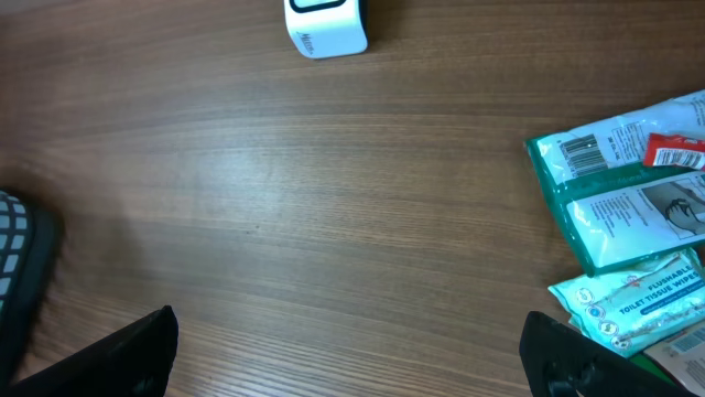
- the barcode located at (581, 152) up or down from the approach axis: Down.
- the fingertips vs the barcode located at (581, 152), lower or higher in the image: Lower.
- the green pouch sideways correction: Right 24 cm.
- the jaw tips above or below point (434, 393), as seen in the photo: Above.
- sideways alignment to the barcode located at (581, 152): Right 21 cm.
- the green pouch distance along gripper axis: 20 cm.
